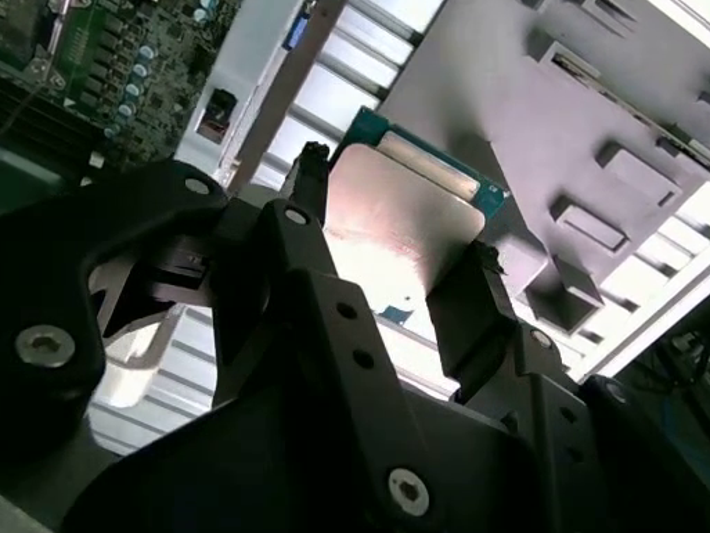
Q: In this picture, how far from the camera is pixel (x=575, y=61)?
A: It's 314 mm away.
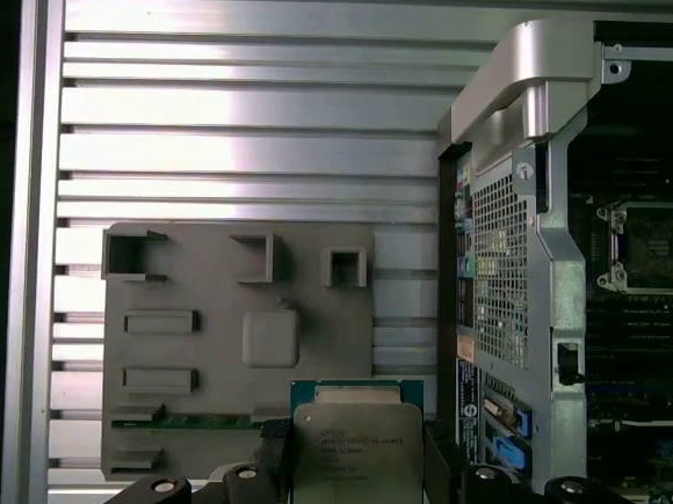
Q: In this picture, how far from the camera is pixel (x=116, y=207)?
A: It's 382 mm away.
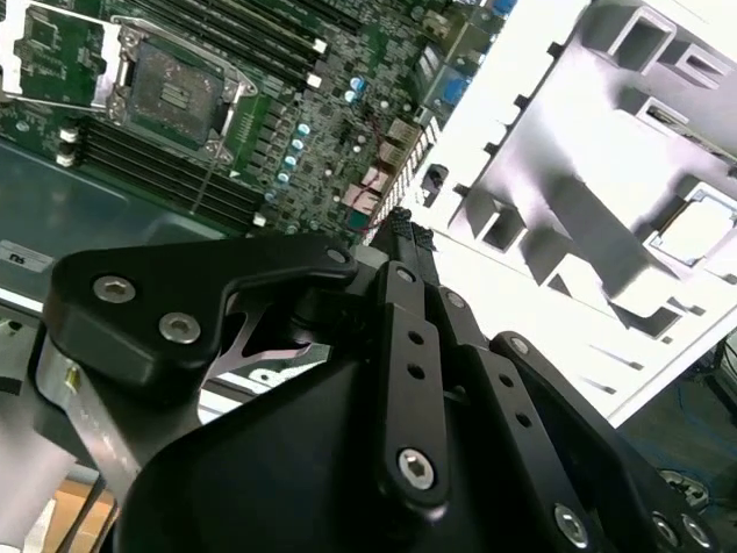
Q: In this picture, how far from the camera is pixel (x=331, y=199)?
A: It's 365 mm away.
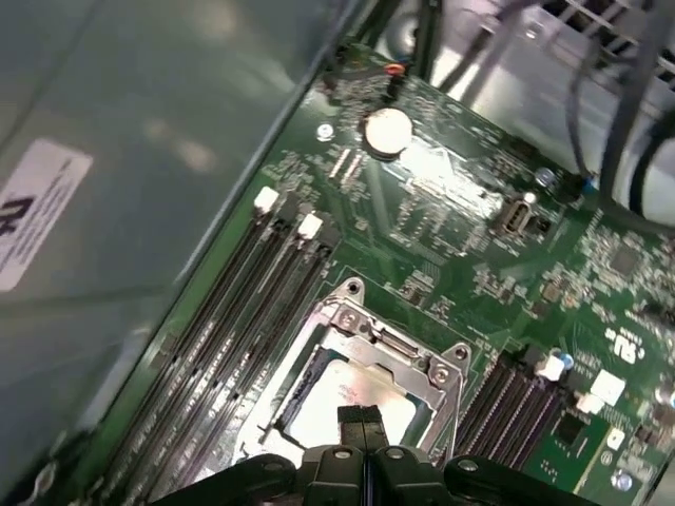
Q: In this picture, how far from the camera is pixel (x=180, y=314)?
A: It's 180 mm away.
